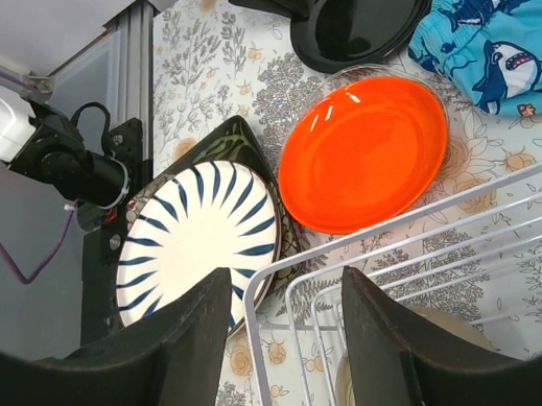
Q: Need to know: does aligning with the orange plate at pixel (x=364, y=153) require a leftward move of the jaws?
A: no
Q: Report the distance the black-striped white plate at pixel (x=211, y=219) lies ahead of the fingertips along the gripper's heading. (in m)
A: 0.19 m
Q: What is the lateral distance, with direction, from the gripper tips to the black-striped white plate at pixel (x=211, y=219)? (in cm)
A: 8 cm to the left
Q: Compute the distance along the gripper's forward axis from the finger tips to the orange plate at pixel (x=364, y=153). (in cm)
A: 20 cm
